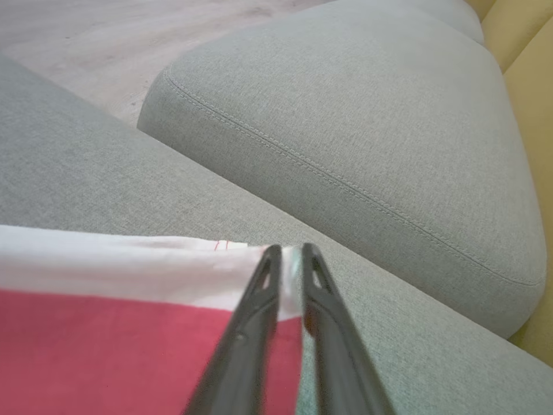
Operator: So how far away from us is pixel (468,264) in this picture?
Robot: about 28.6 centimeters
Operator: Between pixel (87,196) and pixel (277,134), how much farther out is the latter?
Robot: about 16.1 centimeters
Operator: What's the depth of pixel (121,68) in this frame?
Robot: about 93.0 centimeters
